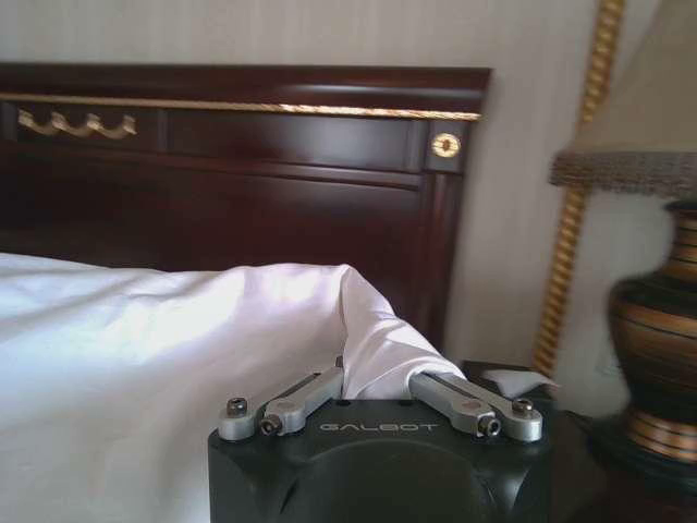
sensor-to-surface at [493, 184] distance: 939 mm.
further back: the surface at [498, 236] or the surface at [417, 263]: The surface at [498, 236].
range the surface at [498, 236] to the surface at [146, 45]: 1005 mm.
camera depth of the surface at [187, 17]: 1050 mm.
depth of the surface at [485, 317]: 1002 mm.
